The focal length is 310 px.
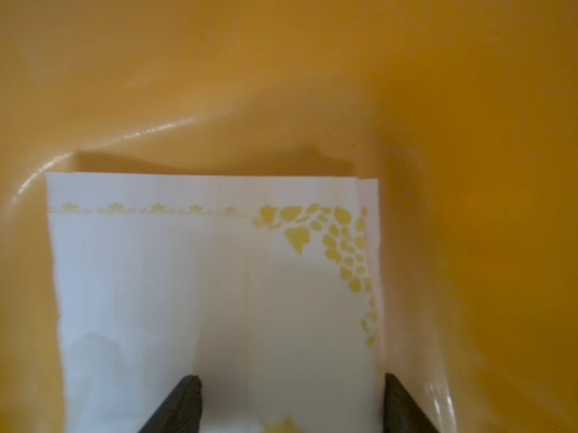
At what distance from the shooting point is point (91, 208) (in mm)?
96

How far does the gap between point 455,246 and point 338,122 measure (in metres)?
0.05

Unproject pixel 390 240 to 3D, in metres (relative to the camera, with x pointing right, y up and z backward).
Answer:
(0.030, -0.007, -0.092)

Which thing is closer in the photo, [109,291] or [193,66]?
[193,66]

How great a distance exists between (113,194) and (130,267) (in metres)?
0.02

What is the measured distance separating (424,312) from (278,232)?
4.8 centimetres

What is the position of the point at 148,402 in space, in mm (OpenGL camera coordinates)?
(-45, -55, -97)

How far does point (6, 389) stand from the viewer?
0.09 meters

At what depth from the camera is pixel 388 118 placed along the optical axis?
0.294 feet

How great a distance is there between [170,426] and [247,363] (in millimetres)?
27

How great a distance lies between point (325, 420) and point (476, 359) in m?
0.05

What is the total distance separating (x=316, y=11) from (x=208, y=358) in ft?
0.31

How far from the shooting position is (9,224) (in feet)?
0.30

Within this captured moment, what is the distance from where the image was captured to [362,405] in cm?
9.3

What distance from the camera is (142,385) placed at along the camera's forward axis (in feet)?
0.32

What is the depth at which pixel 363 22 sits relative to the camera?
7.4 centimetres

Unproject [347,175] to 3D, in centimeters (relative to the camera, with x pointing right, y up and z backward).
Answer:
(1.7, 1.1, -9.2)

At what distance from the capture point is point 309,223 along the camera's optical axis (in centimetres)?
9.2

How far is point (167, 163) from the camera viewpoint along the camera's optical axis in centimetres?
9.2
